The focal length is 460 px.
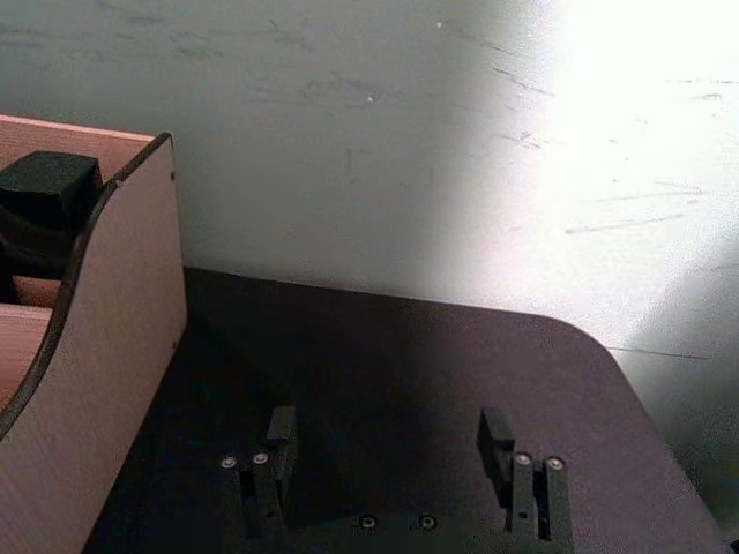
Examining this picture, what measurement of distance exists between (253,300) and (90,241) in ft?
0.590

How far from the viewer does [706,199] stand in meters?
0.351

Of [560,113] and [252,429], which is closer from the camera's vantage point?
[252,429]

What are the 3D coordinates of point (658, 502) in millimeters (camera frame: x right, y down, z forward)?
(175, 135, 270)

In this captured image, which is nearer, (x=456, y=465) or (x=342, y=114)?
(x=456, y=465)

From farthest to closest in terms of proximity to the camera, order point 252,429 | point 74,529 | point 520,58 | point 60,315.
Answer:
point 520,58 → point 252,429 → point 74,529 → point 60,315

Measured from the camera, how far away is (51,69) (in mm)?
300

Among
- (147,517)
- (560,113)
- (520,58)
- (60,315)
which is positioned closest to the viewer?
(60,315)

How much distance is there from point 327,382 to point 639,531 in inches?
7.81

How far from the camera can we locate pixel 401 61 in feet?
0.969

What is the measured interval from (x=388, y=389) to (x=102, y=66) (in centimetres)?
28.7

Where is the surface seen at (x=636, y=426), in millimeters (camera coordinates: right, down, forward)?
(189, 105, 316)

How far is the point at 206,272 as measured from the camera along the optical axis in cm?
36.9

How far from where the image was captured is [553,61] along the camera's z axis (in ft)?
0.965

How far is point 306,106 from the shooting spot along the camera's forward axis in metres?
0.313

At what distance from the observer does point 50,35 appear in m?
0.288

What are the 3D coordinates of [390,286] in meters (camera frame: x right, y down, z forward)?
(0.021, 0.008, 0.402)

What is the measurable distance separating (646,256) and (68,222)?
0.409 metres

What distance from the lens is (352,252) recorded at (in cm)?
38.1

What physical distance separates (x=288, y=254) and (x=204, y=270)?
6.8cm

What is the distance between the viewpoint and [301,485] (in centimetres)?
23.9

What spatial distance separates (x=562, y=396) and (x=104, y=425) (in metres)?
0.290
